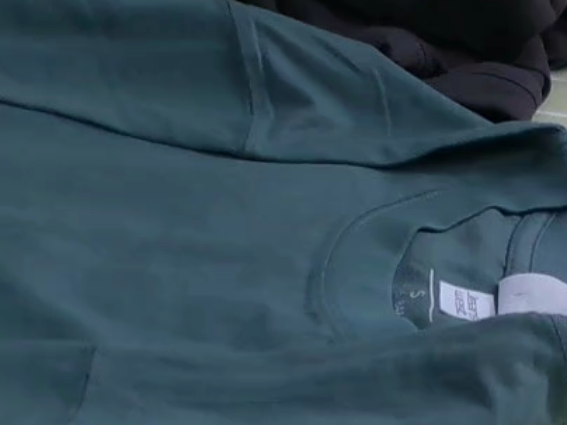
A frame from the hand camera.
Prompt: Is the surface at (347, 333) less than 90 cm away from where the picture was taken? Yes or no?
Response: yes

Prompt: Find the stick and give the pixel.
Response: no stick in view

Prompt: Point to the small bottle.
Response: small bottle not visible

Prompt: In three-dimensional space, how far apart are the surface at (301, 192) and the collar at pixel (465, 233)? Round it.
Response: 6 cm

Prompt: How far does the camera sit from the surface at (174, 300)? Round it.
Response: 41 cm

